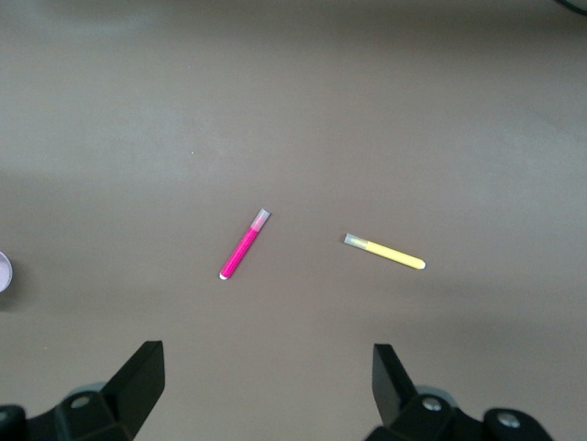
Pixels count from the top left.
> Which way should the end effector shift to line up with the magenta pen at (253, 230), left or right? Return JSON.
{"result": "left"}
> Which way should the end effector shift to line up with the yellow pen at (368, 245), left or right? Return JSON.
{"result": "right"}
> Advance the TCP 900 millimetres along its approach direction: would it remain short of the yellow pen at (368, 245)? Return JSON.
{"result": false}
